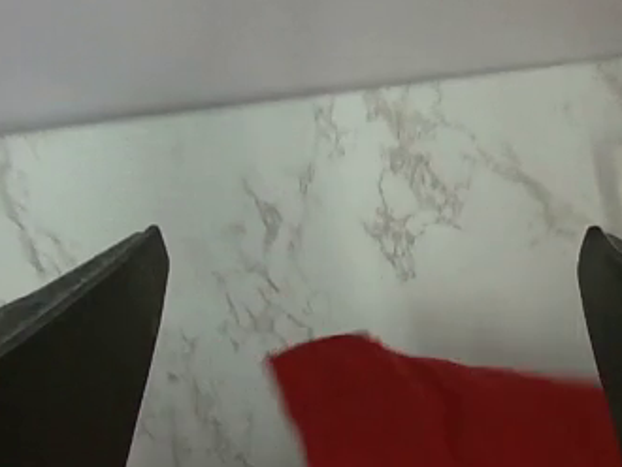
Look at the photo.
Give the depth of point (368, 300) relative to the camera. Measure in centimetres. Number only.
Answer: 46.8
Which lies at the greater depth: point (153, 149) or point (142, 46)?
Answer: point (153, 149)
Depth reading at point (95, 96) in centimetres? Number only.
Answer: 48.4
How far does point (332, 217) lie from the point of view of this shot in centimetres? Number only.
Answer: 48.3
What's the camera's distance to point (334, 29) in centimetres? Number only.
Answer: 43.3
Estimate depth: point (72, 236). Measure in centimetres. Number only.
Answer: 48.9
